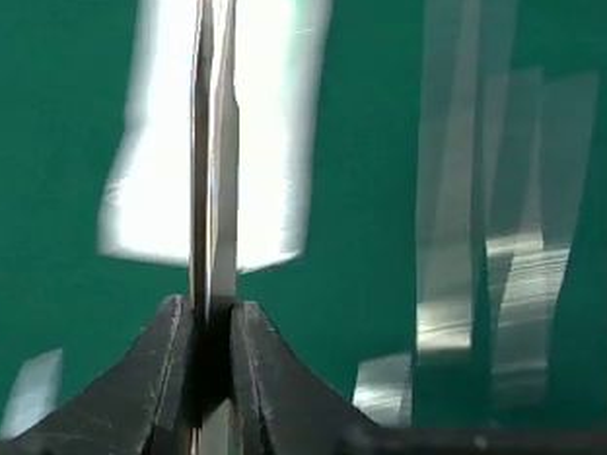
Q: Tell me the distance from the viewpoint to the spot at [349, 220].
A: 25.2 cm
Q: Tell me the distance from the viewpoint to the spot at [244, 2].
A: 26.7 cm
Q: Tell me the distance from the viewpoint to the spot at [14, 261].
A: 26.9 cm
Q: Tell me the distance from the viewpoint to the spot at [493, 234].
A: 24.4 cm
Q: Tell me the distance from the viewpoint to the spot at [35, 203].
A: 27.0 cm
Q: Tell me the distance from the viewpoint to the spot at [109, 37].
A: 27.4 cm
